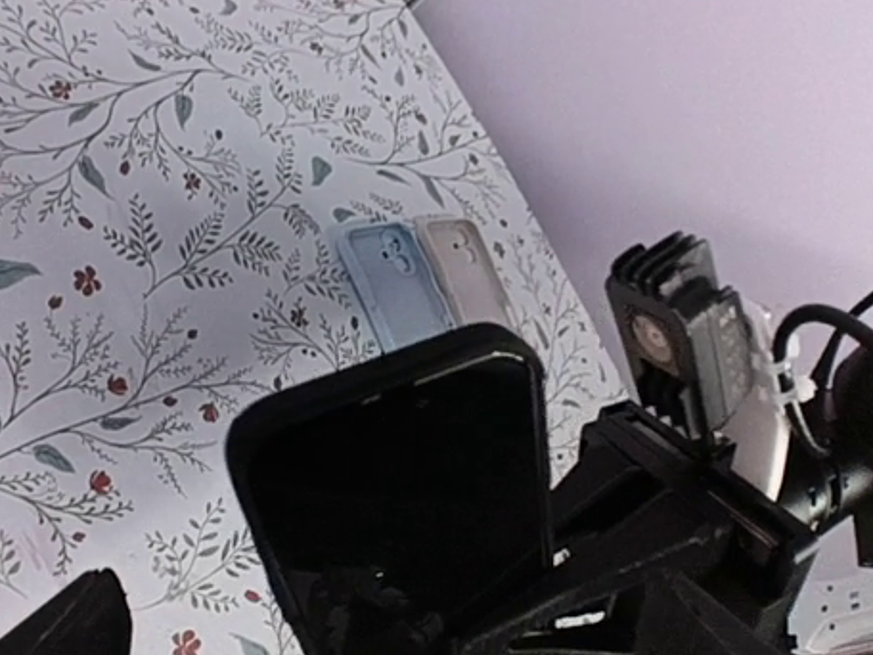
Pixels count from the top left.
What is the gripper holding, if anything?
A black phone-like object
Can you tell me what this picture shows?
A black robotic gripper holds a dark phone-like object above a white floral-patterned surface where a pale blue and a beige phone case lie side by side.
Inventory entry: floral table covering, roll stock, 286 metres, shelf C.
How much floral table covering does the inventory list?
The inventory lists 286 metres of floral table covering.
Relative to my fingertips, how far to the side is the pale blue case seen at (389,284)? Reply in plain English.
About 0.6 centimeters to the right, I think.
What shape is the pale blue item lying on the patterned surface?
It is a rectangle with rounded corners.
